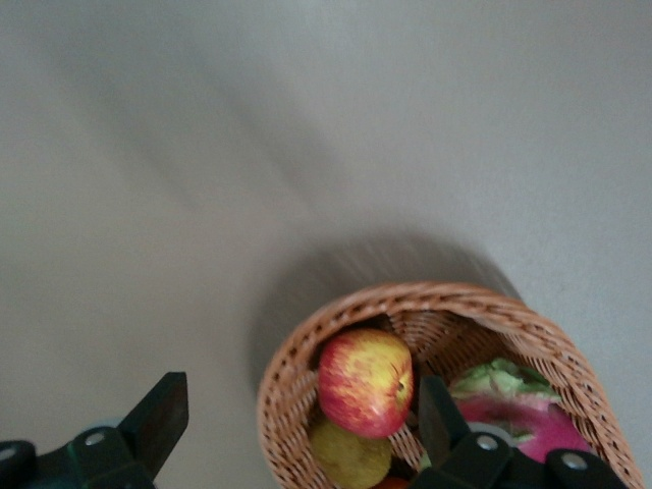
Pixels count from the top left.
Input: whats closer to the camera the spot at pixel column 379, row 116 or the spot at pixel column 215, row 279
Output: The spot at pixel column 379, row 116.
Input: how far away is the spot at pixel column 457, row 363 from the spot at pixel column 18, row 173
[cm] Write numbers in words.
Output: Thirty-nine centimetres.
Input: Say how far the spot at pixel column 354, row 172 is from the spot at pixel column 215, row 279. [cm] Write numbers in words.
Output: Fifteen centimetres.
Input: Where along the depth axis is the spot at pixel column 124, row 384, counting from the camera? [cm] Write numbers in words.
Output: Thirty-eight centimetres.
Input: How far away from the viewer does the spot at pixel column 197, row 85 sit? [cm] Write numbers in words.
Output: Twenty-nine centimetres.
Input: How far back from the lens is the spot at pixel column 457, row 363? [cm] Write numbers in words.
Output: Thirty-one centimetres.
